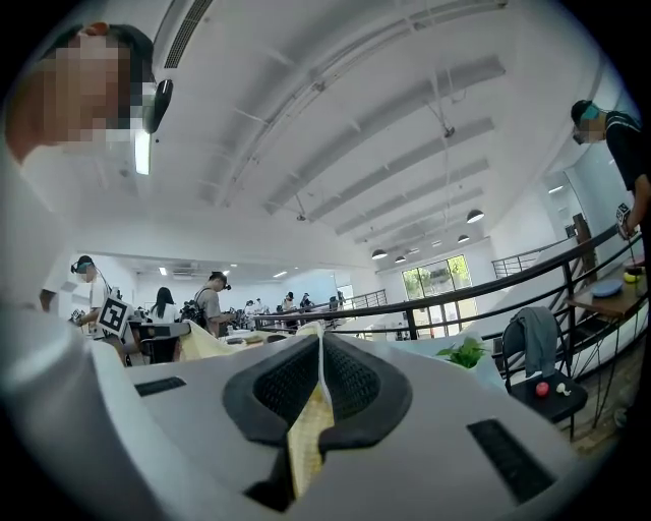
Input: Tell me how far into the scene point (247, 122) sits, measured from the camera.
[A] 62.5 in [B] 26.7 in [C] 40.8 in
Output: [A] 62.5 in
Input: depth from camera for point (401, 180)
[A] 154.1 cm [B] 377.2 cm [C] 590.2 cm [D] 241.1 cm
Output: [B] 377.2 cm
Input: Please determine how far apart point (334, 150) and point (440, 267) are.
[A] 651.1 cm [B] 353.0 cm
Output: [A] 651.1 cm
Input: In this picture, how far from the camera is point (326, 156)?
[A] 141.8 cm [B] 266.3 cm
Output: [B] 266.3 cm
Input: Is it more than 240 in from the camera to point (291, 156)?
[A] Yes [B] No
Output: [B] No
